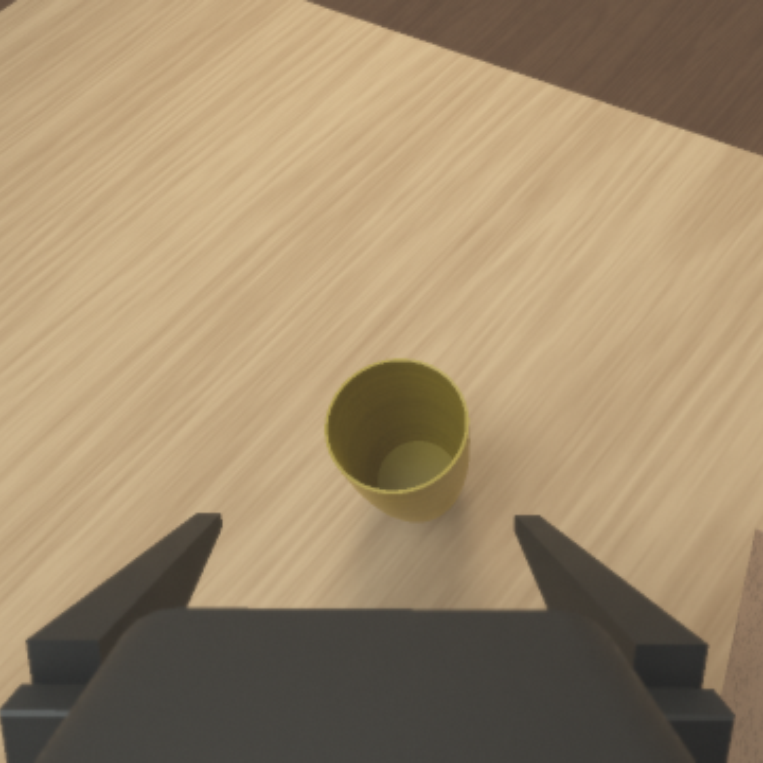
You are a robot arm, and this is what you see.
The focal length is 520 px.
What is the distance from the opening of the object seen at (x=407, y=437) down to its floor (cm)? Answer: 7.1 centimetres
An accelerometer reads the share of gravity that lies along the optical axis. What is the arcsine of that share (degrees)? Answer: 61°
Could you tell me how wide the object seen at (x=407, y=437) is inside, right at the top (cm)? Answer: 5.0 centimetres
